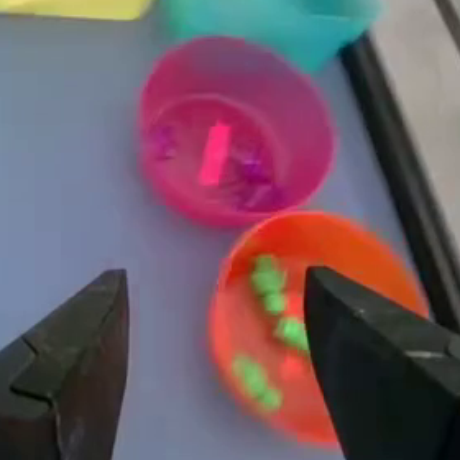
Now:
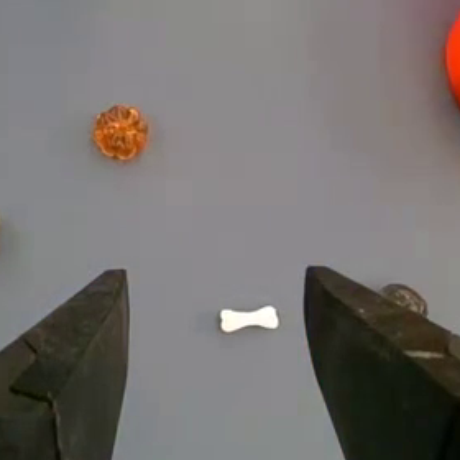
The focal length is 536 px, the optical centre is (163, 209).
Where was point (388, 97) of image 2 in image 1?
[148, 397]
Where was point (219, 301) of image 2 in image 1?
out of view
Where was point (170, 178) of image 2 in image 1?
out of view
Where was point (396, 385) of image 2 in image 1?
on the gripper
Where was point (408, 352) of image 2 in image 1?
on the gripper
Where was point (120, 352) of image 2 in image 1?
on the gripper
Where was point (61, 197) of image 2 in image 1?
out of view
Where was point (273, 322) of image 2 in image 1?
out of view
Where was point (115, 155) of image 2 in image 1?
out of view
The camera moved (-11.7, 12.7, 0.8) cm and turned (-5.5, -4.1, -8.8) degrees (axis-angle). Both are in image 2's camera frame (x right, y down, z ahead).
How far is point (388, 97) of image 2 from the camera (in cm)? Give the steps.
Same point in image 1: (148, 397)
Lens distortion: small
Without the rotation = (148, 397) rotated by (5.5, 4.1, 8.8) degrees = (162, 339)
Disparity in y = 339 - 97 = 242 px
Pixels from centre = 339 - 209 = 130 px
Depth = (focal length * move down - pixels from centre * move ahead) / disparity = (536 * 12.7 - 130 * 0.8) / 242 = (6807.2 - 104) / 242 = 6703.2 / 242 = 27.7 cm
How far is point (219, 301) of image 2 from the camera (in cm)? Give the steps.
Same point in image 1: out of view, so can't triangulate
Estimated depth ≈ 22.5 cm
